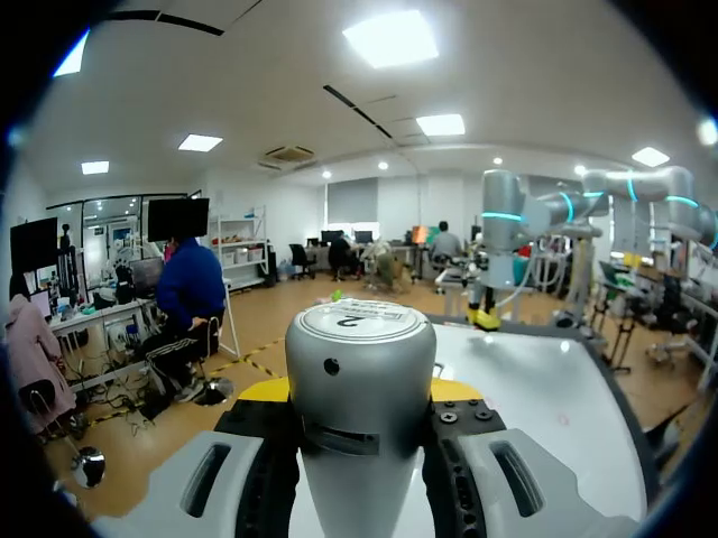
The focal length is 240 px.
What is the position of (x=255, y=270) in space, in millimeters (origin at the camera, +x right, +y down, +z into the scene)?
(-2347, -147, 4720)

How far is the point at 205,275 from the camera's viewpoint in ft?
3.883

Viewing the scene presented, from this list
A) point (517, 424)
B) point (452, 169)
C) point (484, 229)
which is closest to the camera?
point (517, 424)

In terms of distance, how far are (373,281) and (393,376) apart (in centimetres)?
442.7

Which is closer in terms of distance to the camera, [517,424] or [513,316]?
[517,424]

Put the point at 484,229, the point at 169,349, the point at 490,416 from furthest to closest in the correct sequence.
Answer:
the point at 169,349, the point at 484,229, the point at 490,416

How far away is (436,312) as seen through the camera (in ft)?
10.253

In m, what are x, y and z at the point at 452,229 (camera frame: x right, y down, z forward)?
(1.871, -1.031, 4.757)

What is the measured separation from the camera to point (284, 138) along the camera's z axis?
3.079 m

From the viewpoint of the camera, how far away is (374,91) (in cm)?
195.3

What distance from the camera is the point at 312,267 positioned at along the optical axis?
577.0 cm

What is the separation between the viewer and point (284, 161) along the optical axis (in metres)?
4.188

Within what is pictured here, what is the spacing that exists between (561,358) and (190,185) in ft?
20.692

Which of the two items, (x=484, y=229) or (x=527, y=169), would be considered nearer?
(x=484, y=229)

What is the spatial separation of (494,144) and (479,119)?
839 mm

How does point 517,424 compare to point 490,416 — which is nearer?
point 490,416

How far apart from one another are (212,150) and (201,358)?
11.365 ft

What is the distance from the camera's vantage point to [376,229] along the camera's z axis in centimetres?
548.6

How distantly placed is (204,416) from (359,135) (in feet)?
12.750

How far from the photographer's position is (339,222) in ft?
19.144

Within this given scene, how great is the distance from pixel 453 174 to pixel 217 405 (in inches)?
211.84

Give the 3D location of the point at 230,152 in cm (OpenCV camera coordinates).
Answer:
(-232.4, -216.1, 322.3)

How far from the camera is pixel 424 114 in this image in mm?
2461
